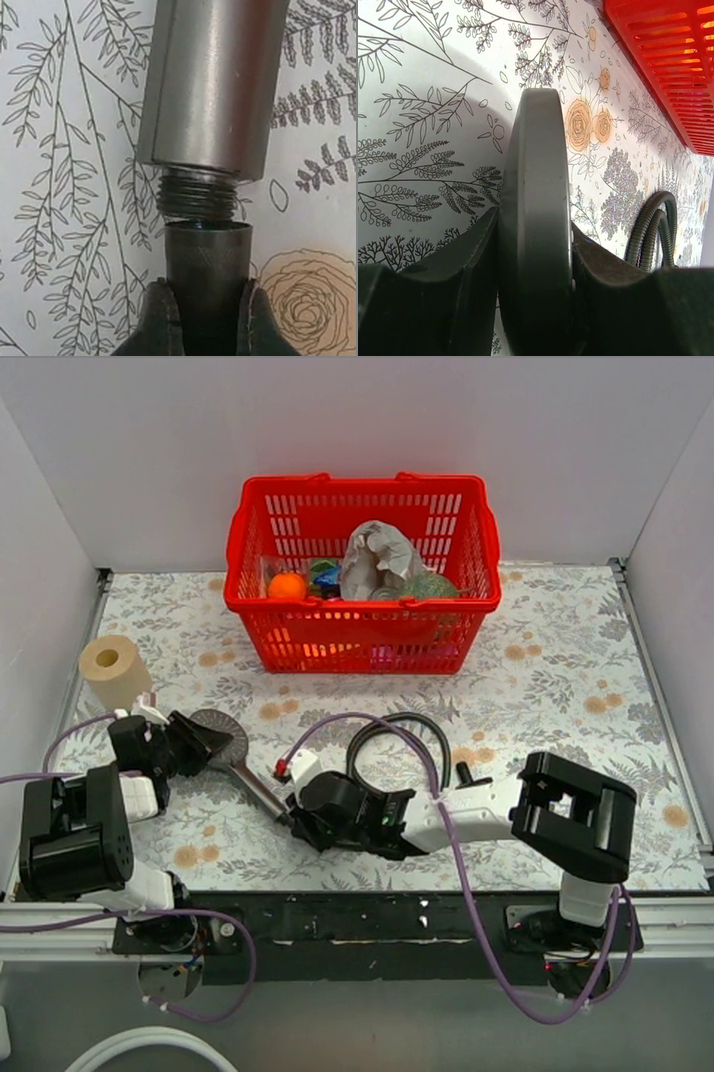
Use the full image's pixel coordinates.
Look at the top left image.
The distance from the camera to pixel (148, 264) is 0.170 m.
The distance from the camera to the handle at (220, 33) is 0.134 m.
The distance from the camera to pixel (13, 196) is 0.182 m.
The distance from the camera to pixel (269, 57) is 0.137 m.
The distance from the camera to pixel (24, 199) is 0.181 m.
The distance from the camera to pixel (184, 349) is 0.099 m.
